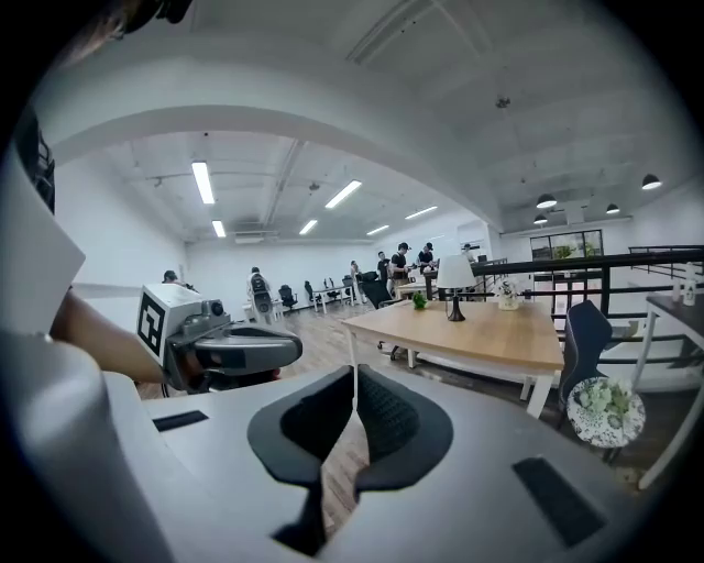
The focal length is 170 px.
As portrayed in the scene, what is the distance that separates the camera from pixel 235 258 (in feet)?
17.592

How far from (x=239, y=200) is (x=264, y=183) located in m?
1.120

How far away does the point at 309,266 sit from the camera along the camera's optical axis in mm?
6685

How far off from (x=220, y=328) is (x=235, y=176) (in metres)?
4.348

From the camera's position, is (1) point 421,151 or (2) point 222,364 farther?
(1) point 421,151

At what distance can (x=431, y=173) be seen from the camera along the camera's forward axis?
70.81 inches

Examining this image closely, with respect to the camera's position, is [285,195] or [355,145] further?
[285,195]

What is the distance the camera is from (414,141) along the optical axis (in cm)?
163.5

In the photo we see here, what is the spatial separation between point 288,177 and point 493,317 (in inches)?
169.06

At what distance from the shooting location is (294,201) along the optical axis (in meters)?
4.833

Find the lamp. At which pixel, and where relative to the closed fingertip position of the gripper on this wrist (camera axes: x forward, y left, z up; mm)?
[453, 283], offset (708, -535, 45)

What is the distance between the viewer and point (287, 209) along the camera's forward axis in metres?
5.232

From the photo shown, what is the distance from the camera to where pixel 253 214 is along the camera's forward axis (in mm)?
4900

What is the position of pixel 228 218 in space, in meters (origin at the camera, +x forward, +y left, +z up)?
(4.588, 4.227, 2.125)

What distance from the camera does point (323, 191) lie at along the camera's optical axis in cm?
458.0

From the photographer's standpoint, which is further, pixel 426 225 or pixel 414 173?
pixel 426 225

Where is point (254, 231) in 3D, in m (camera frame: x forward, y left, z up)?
(5.391, 3.637, 1.830)

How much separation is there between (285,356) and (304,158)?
4057mm
